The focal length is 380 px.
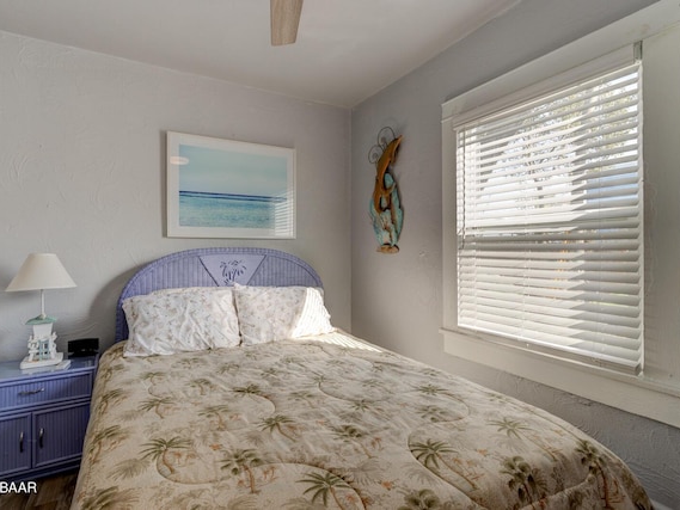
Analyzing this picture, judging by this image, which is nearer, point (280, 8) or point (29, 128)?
point (280, 8)

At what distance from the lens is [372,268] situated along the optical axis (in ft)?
10.4

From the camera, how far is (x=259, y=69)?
2.68 metres

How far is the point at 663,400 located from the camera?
58.7 inches

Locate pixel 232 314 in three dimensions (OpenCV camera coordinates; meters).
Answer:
(-0.70, 0.39, 2.42)

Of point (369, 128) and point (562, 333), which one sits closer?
point (562, 333)

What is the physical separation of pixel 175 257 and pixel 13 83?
1398mm

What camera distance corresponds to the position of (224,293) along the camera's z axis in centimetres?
252

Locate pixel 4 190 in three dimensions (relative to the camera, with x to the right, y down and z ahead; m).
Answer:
(-2.01, -0.39, 2.19)

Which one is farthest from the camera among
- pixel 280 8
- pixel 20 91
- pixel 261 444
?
pixel 20 91

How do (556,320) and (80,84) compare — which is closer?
(556,320)

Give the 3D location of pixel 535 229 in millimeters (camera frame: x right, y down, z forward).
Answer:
(966, -124, 1920)

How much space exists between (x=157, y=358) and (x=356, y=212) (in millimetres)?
1980

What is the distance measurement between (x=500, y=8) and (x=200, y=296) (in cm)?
238

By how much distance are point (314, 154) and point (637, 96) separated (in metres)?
2.22

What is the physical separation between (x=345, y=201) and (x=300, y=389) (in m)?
2.12

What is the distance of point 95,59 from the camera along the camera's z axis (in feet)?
7.97

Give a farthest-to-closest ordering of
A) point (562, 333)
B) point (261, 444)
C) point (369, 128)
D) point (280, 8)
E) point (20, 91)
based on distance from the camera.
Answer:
point (369, 128) > point (20, 91) > point (562, 333) > point (280, 8) > point (261, 444)

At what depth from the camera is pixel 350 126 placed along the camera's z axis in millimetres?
3425

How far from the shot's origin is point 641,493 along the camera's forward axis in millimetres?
1224

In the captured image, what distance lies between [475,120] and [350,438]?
72.8 inches

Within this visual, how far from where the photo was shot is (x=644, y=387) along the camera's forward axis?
5.03 ft

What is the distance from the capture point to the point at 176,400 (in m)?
1.44
